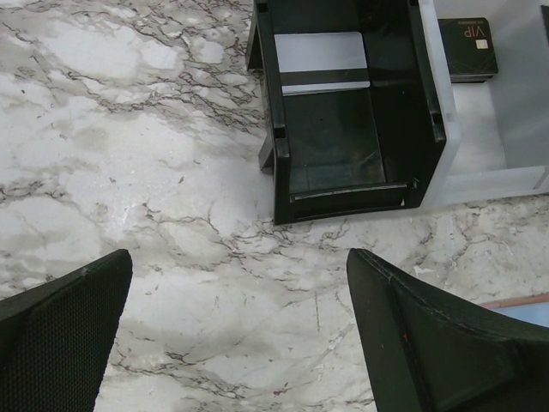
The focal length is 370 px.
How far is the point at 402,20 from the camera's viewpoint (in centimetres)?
27.8

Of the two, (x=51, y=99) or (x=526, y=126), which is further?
(x=526, y=126)

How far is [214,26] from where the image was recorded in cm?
33.0

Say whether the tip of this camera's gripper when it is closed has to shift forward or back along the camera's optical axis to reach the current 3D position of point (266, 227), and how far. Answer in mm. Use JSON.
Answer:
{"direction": "forward", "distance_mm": 163}

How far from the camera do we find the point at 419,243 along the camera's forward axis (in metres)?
0.33

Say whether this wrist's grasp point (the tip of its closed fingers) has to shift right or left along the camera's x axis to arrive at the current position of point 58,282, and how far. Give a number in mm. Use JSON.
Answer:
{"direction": "left", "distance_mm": 47}

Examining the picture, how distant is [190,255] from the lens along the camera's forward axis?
299mm

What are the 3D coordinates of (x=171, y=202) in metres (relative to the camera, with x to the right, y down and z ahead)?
(-0.084, -0.002, 0.302)

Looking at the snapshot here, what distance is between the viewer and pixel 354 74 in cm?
33.5

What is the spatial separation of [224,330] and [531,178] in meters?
0.28

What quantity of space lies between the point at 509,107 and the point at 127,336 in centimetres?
38.4

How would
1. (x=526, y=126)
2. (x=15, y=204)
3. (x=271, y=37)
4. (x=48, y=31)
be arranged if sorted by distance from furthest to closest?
(x=526, y=126) → (x=48, y=31) → (x=15, y=204) → (x=271, y=37)

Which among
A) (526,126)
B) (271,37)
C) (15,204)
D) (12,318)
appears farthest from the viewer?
(526,126)

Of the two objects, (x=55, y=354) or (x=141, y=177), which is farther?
(x=141, y=177)

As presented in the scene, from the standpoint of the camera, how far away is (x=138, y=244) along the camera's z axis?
0.962 ft

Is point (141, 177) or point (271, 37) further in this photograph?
point (141, 177)

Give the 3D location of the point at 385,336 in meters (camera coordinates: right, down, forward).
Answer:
(0.032, 0.038, 0.109)

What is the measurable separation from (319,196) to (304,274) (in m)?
0.07

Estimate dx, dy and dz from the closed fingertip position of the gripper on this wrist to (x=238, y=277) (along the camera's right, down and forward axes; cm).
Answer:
(-1.6, 3.8, 15.4)

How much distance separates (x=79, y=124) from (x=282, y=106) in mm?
175

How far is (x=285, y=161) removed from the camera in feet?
0.80

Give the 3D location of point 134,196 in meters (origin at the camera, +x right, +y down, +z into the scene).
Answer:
(-0.115, -0.008, 0.298)

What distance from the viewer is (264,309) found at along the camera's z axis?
0.30 meters

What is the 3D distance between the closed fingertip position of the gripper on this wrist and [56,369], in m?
0.07

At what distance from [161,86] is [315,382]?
27.8 centimetres

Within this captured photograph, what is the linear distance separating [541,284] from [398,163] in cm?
17.9

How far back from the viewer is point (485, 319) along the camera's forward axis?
0.08 meters
